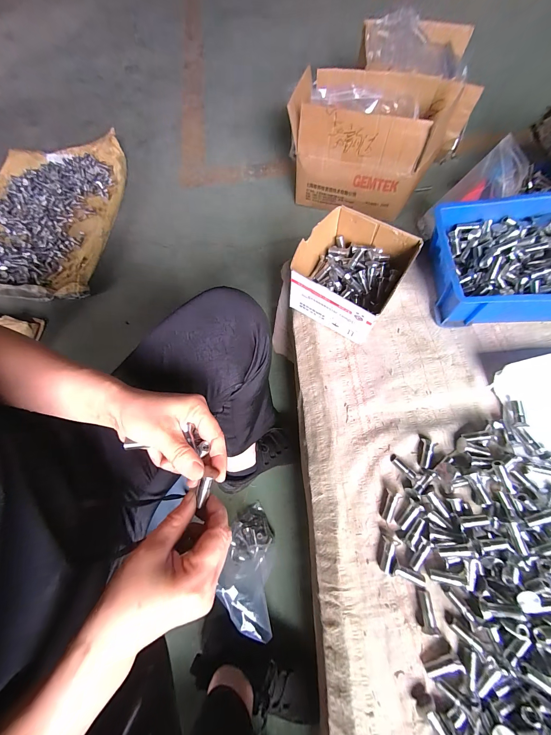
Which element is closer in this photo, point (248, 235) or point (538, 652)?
point (538, 652)

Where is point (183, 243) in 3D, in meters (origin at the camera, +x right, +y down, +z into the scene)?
(-0.316, -0.426, 0.940)

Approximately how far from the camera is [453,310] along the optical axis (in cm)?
38.2

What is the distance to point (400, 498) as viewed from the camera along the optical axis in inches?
12.89

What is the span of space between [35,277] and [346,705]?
4.043ft

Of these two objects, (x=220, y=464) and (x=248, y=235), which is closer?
(x=220, y=464)

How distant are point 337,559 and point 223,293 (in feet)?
1.13

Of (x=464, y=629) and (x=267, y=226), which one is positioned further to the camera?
(x=267, y=226)

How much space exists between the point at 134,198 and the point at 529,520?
1.36 meters

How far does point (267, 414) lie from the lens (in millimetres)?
506

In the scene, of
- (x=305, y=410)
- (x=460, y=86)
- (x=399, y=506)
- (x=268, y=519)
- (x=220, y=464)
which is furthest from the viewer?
(x=460, y=86)

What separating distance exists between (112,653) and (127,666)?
0.02 meters

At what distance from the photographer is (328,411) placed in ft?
1.23

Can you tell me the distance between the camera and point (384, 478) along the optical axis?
343 mm

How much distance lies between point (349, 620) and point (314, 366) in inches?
11.62

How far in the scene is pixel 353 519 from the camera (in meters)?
0.33

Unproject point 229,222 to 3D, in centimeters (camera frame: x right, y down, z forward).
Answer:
(-16.8, -52.6, 100.0)

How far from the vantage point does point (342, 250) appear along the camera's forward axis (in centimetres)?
43.5

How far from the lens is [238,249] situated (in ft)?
2.95

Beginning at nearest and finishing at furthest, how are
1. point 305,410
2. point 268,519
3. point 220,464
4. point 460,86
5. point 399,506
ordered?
point 220,464 < point 399,506 < point 305,410 < point 268,519 < point 460,86

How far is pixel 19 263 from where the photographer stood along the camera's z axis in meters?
0.91

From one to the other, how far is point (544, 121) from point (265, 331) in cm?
153.3

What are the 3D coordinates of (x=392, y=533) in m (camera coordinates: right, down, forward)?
(0.137, 0.195, 0.322)
